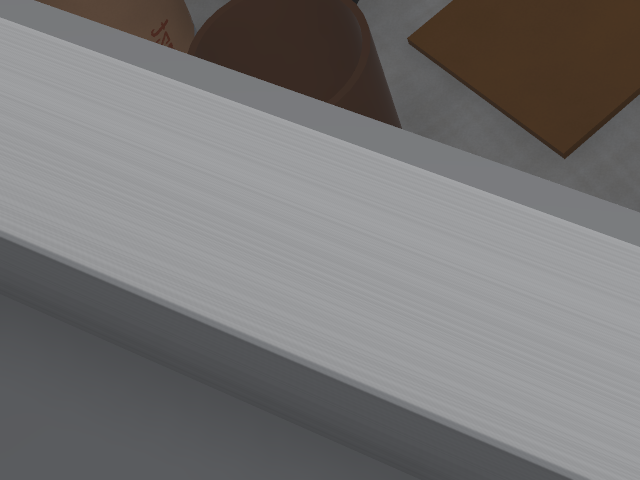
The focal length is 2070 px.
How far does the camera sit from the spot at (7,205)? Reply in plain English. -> The depth of the spot at (7,205) is 75.8 cm.
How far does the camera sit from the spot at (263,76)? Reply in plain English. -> The depth of the spot at (263,76) is 80.5 cm.
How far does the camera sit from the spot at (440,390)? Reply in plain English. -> The depth of the spot at (440,390) is 67.6 cm.
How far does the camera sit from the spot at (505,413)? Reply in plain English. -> The depth of the spot at (505,413) is 66.2 cm.
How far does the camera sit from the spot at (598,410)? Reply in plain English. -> The depth of the spot at (598,410) is 62.1 cm.
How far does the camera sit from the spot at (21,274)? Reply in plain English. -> The depth of the spot at (21,274) is 81.3 cm.
